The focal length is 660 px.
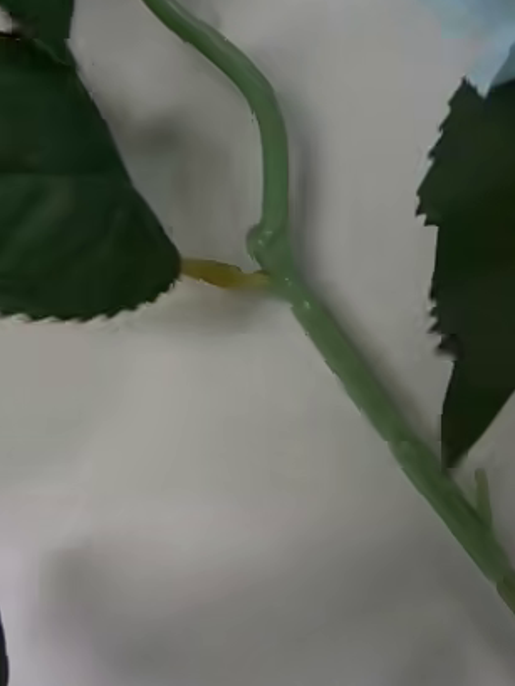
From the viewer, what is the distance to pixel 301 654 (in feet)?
0.482

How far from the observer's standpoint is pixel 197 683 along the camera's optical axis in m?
0.147

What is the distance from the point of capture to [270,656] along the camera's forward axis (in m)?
0.147

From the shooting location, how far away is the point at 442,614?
14.6 cm

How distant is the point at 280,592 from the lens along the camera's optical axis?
0.145 meters

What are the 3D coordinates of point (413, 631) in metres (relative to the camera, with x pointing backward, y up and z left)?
(-0.147, -0.062, -0.034)

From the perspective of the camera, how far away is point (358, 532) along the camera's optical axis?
143mm

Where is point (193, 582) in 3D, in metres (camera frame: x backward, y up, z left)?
(-0.144, -0.050, 0.013)

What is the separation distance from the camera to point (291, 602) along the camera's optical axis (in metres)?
0.145

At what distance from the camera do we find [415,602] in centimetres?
14.6

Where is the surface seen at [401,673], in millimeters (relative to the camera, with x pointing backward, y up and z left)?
(-148, -71, -31)

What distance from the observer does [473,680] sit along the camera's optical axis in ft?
0.489
